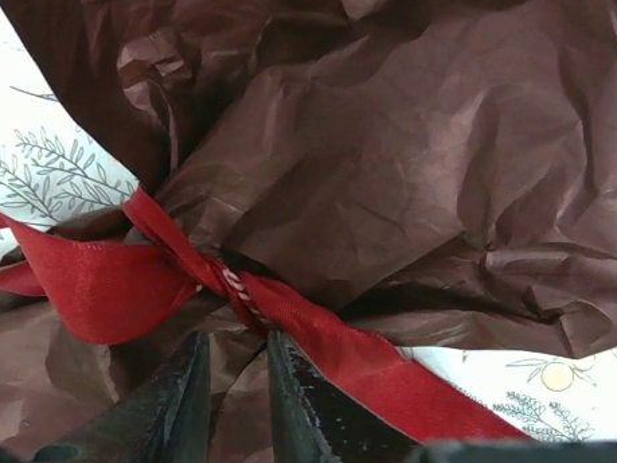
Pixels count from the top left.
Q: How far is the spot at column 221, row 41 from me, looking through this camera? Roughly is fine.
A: 6 in.
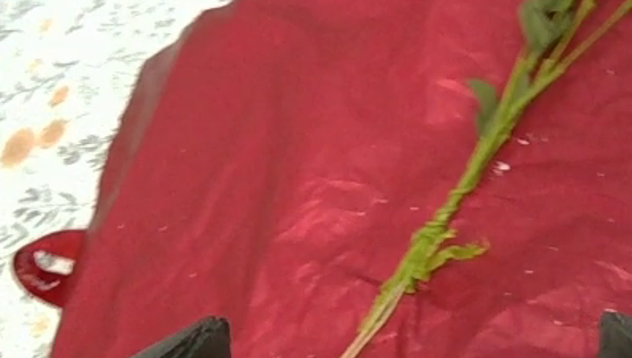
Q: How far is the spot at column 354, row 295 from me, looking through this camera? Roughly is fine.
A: 14 in.
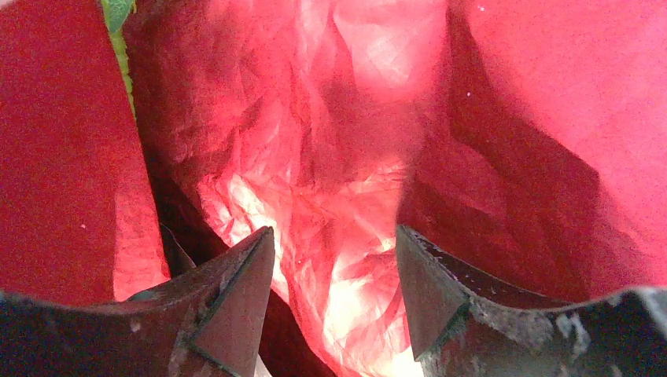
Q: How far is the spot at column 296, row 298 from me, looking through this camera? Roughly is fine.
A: 7 in.
